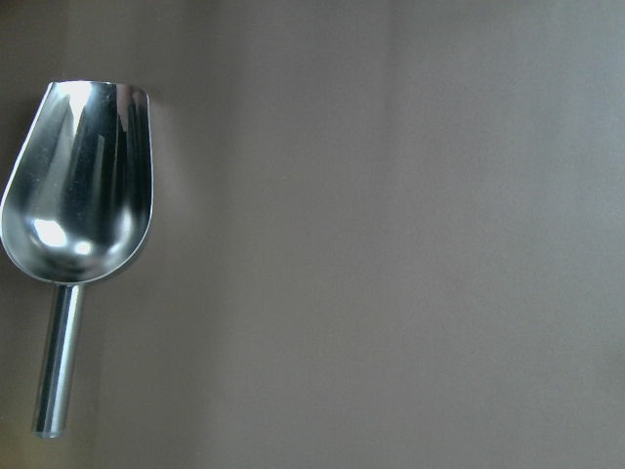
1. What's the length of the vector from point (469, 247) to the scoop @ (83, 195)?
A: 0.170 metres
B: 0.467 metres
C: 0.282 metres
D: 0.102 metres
C
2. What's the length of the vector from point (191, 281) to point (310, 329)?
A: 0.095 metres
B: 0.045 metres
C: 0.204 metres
A
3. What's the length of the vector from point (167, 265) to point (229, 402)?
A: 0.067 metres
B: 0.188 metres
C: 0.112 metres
C
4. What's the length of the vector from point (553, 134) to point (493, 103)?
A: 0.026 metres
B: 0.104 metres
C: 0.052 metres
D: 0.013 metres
C
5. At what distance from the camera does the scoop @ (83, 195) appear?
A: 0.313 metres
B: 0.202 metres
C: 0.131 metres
A
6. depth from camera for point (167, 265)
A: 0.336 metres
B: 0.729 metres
A
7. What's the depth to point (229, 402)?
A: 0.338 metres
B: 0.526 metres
A
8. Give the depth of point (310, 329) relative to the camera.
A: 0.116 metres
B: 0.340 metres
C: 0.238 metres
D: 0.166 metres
B
